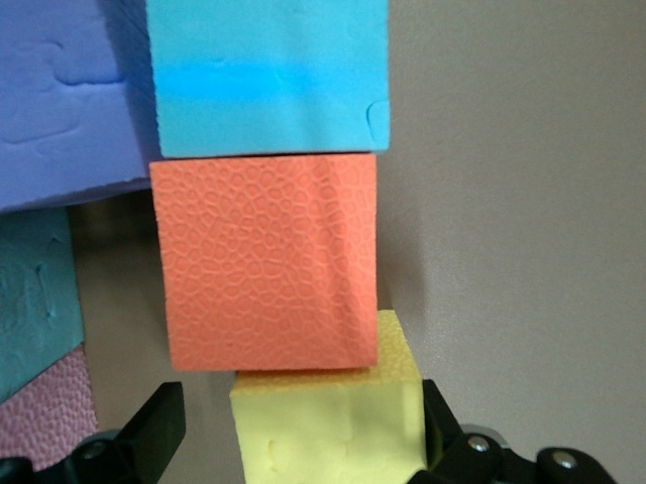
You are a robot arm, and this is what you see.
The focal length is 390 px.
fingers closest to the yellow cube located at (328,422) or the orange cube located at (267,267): The yellow cube.
